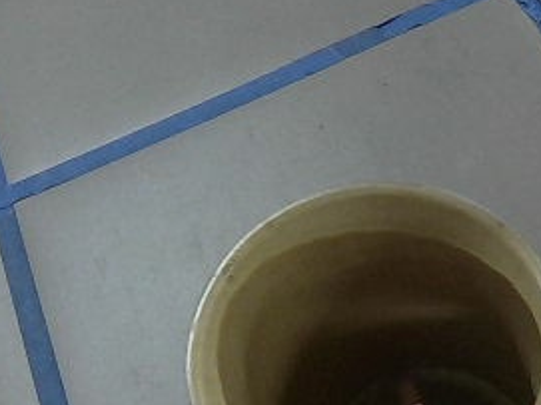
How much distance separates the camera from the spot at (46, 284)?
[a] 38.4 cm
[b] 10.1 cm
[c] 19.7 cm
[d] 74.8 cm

a

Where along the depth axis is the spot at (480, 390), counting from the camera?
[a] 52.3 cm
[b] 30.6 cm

b

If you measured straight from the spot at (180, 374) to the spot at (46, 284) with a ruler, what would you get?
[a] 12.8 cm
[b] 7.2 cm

b

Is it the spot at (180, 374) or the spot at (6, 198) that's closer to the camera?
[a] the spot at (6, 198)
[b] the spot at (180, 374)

b

